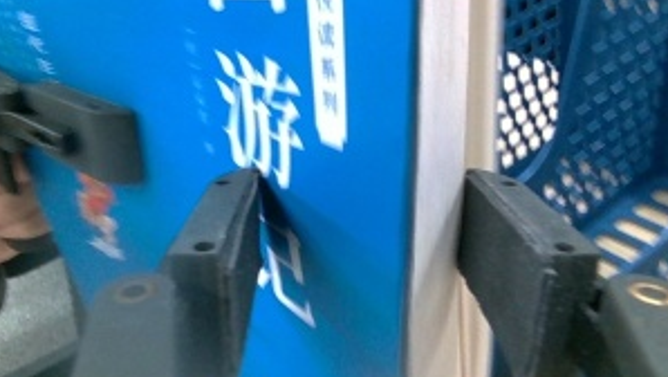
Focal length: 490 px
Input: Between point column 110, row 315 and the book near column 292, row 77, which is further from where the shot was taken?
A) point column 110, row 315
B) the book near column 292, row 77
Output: B)
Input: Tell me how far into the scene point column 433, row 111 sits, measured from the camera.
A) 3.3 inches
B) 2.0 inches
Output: A)
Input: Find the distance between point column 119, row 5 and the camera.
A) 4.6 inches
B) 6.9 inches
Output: A)
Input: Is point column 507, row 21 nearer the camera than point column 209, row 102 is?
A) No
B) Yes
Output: A)
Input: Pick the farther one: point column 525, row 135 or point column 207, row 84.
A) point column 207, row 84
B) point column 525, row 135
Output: B)
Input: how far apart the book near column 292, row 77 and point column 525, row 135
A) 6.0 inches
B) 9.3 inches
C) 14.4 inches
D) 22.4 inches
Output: C)
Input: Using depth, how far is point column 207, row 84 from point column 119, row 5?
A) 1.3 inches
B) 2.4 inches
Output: A)
